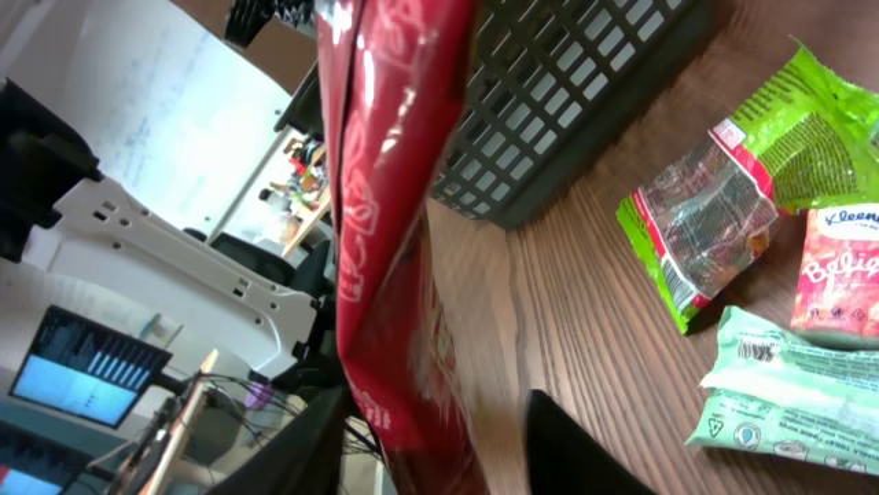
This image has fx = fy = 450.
Q1. From the fingertips, how far forward (along the gripper axis) is the green plastic snack packet near (791, 404) in centimetres? Reply in plain English.
A1. That'd be 8.3 centimeters.

Q2. What's the forward offset of the basket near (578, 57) from the fingertips along the tool axis in centimetres? Reply in plain English.
A2. I'd say 39.5 centimeters.

Q3. For a straight-on approach to the basket, what lateral and vertical repositioning does the gripper need first in centimetres? Reply in plain English.
A3. 13.6 centimeters right and 6.0 centimeters up to line up with the basket.

Q4. side-to-side offset of the green plastic snack packet near (791, 404) from fingertips
In centimetres, please. Reply in plain English.
A4. Should be 16.3 centimeters right.

